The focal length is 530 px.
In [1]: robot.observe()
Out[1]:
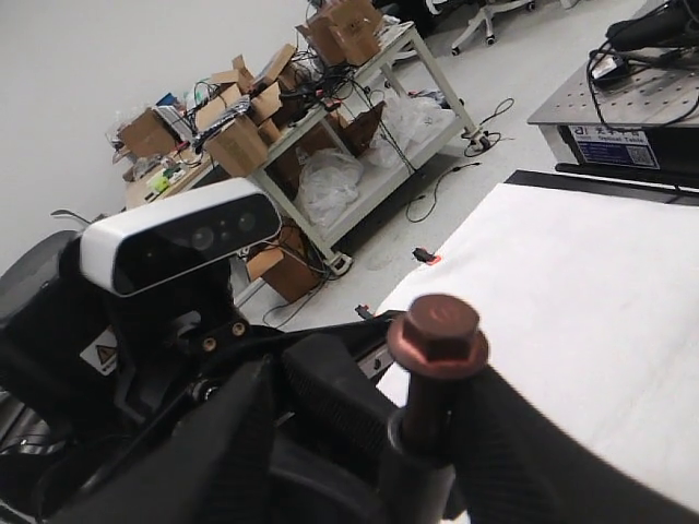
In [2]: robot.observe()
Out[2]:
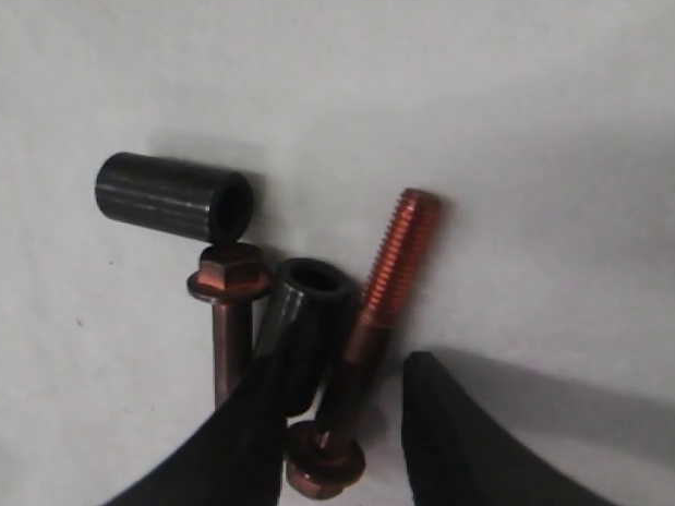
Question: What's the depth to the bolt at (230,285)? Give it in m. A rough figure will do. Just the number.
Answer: 0.1

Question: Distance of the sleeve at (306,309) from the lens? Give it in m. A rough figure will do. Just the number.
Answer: 0.1

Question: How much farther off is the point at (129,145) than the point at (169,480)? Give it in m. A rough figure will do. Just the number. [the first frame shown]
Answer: 3.6

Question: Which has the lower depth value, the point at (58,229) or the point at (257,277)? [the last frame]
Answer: point at (257,277)

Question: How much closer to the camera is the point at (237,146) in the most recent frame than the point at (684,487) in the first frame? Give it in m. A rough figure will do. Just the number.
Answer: 0.3

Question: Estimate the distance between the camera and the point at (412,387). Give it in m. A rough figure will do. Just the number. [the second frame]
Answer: 0.1

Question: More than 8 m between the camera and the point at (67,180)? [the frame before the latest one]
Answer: Nope.

